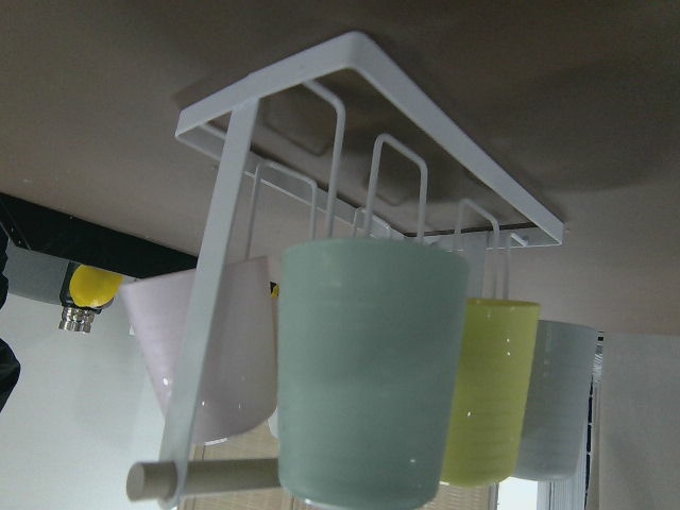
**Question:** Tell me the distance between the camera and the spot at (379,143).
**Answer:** 22.9 cm

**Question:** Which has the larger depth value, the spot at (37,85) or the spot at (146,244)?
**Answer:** the spot at (146,244)

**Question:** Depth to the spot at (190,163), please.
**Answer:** 33.9 cm

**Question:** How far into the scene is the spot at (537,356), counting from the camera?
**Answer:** 26.2 cm

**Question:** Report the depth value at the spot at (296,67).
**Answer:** 19.9 cm

